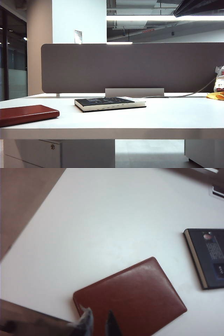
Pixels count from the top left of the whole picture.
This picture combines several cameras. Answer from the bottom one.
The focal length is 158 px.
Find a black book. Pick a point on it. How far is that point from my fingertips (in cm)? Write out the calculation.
Where the fingertips would meet: pixel (99, 316), depth ≈ 9.5 cm
Black book: pixel (210, 255), depth ≈ 44.5 cm
Forward = object depth - fingertip depth = 44.5 - 9.5 = 35.0 cm
Right of the fingertips ≈ 27.4 cm
Down from the fingertips ≈ -3.0 cm
Distance = sqrt(forward^2 + right^2 + down^2) = sqrt(35.0^2 + 27.4^2 + (-3.0)^2) = 44.6 cm
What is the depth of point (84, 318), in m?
0.085
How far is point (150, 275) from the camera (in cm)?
38.2
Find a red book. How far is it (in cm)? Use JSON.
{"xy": [132, 297], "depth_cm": 35.0}
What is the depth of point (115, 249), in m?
0.420
